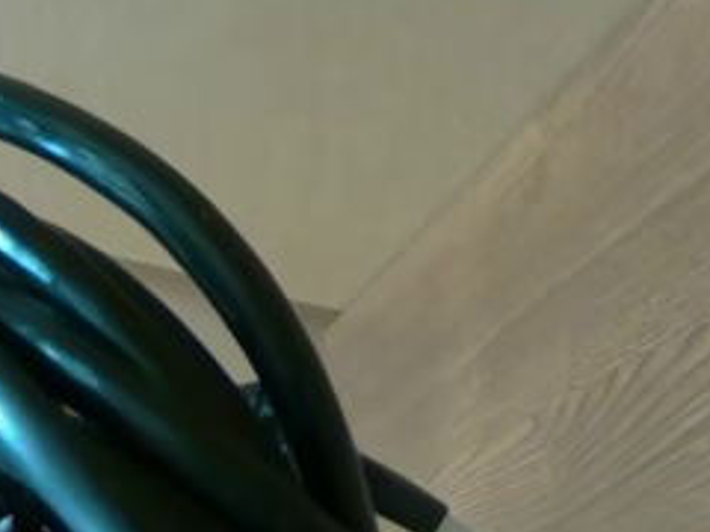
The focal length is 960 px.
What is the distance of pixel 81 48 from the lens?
777 millimetres

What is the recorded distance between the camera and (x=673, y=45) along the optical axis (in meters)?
0.62

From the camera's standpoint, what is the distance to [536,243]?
0.74 meters

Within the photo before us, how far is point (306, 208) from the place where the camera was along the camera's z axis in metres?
0.95

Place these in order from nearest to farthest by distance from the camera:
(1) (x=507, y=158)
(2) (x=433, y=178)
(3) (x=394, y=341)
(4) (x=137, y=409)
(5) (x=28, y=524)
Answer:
(4) (x=137, y=409)
(5) (x=28, y=524)
(1) (x=507, y=158)
(2) (x=433, y=178)
(3) (x=394, y=341)

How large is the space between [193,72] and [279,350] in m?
0.73

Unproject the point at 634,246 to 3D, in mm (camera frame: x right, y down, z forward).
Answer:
(182, -12, 611)

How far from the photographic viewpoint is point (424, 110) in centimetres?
80.1

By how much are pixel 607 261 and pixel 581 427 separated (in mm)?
113

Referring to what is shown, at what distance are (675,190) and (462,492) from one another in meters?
0.31

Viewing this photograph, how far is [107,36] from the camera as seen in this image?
0.76 metres

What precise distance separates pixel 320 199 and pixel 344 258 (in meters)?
0.11

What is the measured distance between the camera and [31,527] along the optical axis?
0.14 metres

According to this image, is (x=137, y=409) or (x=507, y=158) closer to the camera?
(x=137, y=409)

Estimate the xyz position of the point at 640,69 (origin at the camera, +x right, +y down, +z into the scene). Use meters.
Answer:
(0.195, -0.133, 0.651)

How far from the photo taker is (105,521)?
0.241ft

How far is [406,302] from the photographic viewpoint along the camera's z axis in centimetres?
95.2

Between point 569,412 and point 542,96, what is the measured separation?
0.27m

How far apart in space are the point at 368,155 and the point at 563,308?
262mm

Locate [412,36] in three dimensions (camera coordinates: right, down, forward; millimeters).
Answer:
(45, -168, 726)

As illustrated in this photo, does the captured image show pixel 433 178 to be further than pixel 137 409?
Yes

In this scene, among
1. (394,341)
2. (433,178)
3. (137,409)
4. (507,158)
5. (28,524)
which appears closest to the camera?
(137,409)

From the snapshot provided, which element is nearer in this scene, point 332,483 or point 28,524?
point 332,483
